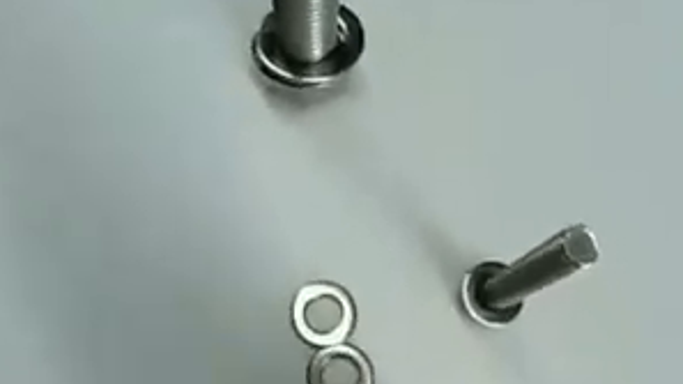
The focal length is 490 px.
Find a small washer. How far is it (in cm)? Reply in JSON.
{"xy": [318, 293], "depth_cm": 14.6}
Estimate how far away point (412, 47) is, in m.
0.174
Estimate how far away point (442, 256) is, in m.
0.153
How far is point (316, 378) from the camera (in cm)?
14.0
